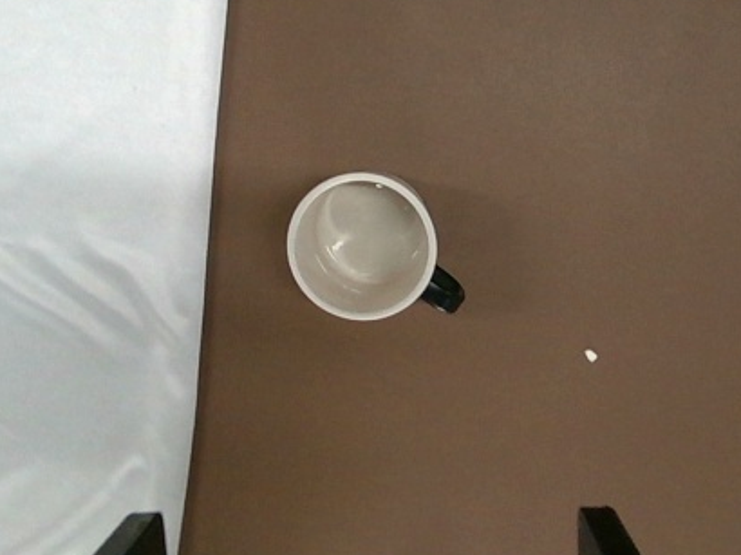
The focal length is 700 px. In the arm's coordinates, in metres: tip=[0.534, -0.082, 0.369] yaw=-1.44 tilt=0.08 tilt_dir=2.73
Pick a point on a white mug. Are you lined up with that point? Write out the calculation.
White mug: pixel (362, 246)
Spot straight below the gripper: (417, 267)
Offset right in the picture: about -0.043 m
Offset up in the picture: about 0.008 m
Picture right, in the arm's axes = (cos(yaw), sin(yaw)) = (cos(-1.44), sin(-1.44)) = (0.130, -0.991)
Picture up, in the arm's axes = (-sin(yaw), cos(yaw)) = (0.991, 0.130)
Move = offset right * picture right + offset up * picture up = -0.043 * (0.130, -0.991) + 0.008 * (0.991, 0.130) = (0.002, 0.044) m
Target = tip + move = (0.534, -0.082) + (0.002, 0.044) = (0.536, -0.038) m
Distance to move = sqrt(0.002^2 + 0.044^2) = 0.044 m
Lined up (within 0.02 m)? 0.044 >= 0.02, so no
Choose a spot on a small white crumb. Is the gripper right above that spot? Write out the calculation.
Small white crumb: pixel (591, 353)
Spot straight below the gripper: (417, 267)
Offset right in the picture: about 0.131 m
Offset up in the picture: about -0.078 m
Picture right, in the arm's axes = (cos(yaw), sin(yaw)) = (cos(-1.44), sin(-1.44)) = (0.130, -0.991)
Picture up, in the arm's axes = (-sin(yaw), cos(yaw)) = (0.991, 0.130)
Move = offset right * picture right + offset up * picture up = 0.131 * (0.130, -0.991) + (-0.078) * (0.991, 0.130) = (-0.060, -0.140) m
Target = tip + move = (0.534, -0.082) + (-0.060, -0.140) = (0.474, -0.222) m
Distance to move = sqrt((-0.060)^2 + (-0.140)^2) = 0.152 m
Lined up (within 0.02 m)? 0.152 >= 0.02, so no
